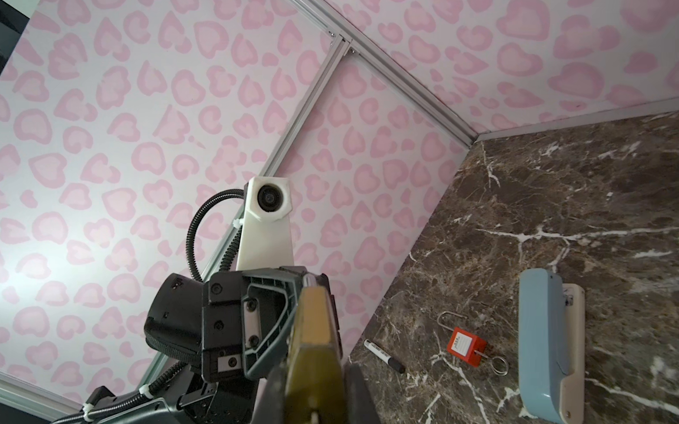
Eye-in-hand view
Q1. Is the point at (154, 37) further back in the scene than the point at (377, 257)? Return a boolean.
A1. False

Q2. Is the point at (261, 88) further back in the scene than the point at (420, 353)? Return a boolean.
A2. True

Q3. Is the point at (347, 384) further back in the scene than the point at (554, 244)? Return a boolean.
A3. False

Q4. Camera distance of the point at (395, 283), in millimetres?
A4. 711 millimetres.

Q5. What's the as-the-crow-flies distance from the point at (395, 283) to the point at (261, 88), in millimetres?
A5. 533 millimetres.

